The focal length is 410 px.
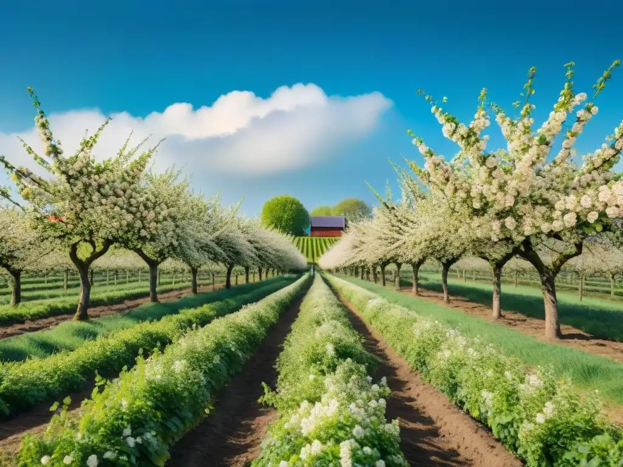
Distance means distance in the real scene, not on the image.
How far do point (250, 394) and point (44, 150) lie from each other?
52.8ft

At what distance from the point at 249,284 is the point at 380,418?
153 feet

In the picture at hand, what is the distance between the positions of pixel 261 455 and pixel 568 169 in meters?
14.9

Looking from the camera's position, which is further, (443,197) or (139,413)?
(443,197)

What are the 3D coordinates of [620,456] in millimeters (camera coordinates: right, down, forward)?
(3942, 2849, 5219)

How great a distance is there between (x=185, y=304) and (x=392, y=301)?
14180 millimetres

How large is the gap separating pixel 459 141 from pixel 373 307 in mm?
11060

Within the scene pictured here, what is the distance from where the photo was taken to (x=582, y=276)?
3881 cm

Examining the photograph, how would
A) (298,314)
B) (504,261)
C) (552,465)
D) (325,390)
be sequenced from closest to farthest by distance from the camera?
1. (552,465)
2. (325,390)
3. (504,261)
4. (298,314)

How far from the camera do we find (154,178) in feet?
90.9

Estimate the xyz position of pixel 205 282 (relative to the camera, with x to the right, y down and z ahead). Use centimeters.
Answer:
(-1812, 841, 7031)

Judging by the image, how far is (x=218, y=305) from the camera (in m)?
27.0

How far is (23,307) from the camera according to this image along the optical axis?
25922 millimetres

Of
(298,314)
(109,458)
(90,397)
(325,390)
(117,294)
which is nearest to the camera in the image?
(109,458)

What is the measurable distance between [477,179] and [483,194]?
26.7 inches

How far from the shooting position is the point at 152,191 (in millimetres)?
23906

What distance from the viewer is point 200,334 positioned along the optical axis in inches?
524

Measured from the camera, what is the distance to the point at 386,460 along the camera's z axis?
18.0ft

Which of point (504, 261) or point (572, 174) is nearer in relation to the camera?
point (572, 174)

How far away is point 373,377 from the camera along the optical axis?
1273 centimetres

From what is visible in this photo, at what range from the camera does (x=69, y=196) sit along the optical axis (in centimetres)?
1989

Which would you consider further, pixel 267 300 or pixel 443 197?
pixel 267 300

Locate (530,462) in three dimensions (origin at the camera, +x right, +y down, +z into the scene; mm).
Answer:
(3502, 3668, 6559)
